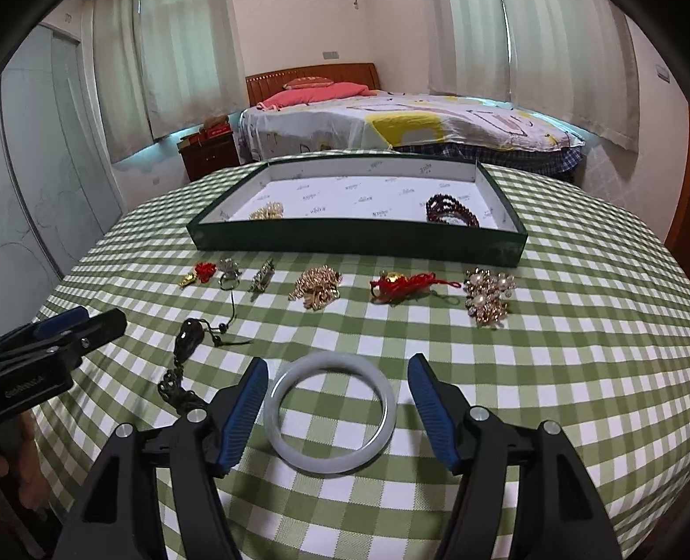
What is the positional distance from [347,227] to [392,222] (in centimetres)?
3.7

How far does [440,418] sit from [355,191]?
31.4 centimetres

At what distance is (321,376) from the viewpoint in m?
0.148

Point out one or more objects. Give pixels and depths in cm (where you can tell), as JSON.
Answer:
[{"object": "red-gold charm", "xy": [200, 270], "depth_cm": 23.2}, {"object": "green tray", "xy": [357, 246], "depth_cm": 22.8}, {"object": "white bangle", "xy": [329, 410]}, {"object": "dark red bead bracelet", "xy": [450, 210]}, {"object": "pearl brooch", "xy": [487, 296], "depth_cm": 16.6}, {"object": "pearl bracelet", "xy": [266, 211]}]

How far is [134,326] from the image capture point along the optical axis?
193 mm

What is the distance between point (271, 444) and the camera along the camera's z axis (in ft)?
0.369

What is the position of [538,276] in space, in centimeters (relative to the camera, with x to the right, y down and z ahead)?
(17.1, -0.6, 19.2)

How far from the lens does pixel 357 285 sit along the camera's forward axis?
205 mm

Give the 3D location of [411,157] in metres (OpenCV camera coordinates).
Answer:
(0.098, -0.179, 0.354)

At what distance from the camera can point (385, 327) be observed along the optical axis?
171 millimetres

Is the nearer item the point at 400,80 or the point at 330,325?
the point at 330,325

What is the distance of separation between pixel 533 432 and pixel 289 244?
0.230 metres

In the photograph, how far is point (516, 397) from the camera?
12.0 centimetres

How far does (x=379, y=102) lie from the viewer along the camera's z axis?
0.957 m

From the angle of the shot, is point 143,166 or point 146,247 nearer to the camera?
point 146,247

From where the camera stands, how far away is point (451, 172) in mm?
350

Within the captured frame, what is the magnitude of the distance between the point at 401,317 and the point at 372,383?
0.053 meters

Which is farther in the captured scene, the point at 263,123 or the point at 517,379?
the point at 263,123
